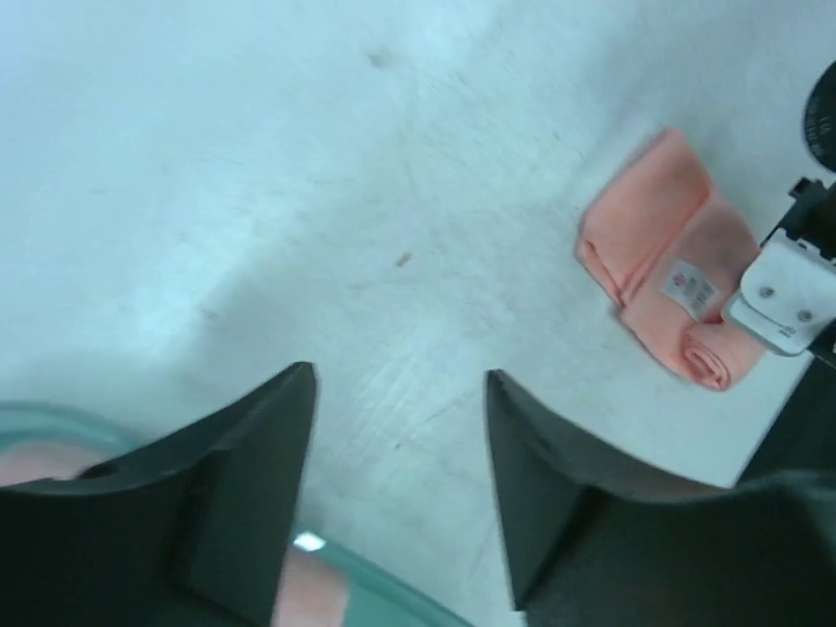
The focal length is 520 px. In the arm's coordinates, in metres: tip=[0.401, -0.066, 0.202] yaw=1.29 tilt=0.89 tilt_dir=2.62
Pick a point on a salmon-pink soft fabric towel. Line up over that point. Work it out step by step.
Salmon-pink soft fabric towel: pixel (669, 248)
Where the gripper would land: (328, 337)
Error right in the image: about 0.269 m
Error up in the image: about 0.066 m
Image right, in the arm's axes = (cos(yaw), sin(yaw)) = (cos(1.29), sin(1.29)) = (0.277, 0.961)
Image up, in the arm's axes = (-sin(yaw), cos(yaw)) = (-0.961, 0.277)
Move = error right * image right + error up * image up = 0.269 * (0.277, 0.961) + 0.066 * (-0.961, 0.277) = (0.011, 0.277) m
Goal = tip + move = (0.401, -0.066) + (0.011, 0.277) = (0.412, 0.211) m
Length of the move = sqrt(0.011^2 + 0.277^2) = 0.277 m
Lined up to begin with (within 0.02 m)? 0.277 >= 0.02, so no
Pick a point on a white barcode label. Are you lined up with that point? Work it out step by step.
White barcode label: pixel (689, 288)
Where the gripper would land: (328, 337)
Error right in the image: about 0.278 m
Error up in the image: about 0.035 m
Image right, in the arm's axes = (cos(yaw), sin(yaw)) = (cos(1.29), sin(1.29)) = (0.277, 0.961)
Image up, in the arm's axes = (-sin(yaw), cos(yaw)) = (-0.961, 0.277)
Move = error right * image right + error up * image up = 0.278 * (0.277, 0.961) + 0.035 * (-0.961, 0.277) = (0.043, 0.277) m
Goal = tip + move = (0.401, -0.066) + (0.043, 0.277) = (0.444, 0.211) m
Length of the move = sqrt(0.043^2 + 0.277^2) = 0.280 m
Lined up (within 0.02 m)? 0.280 >= 0.02, so no
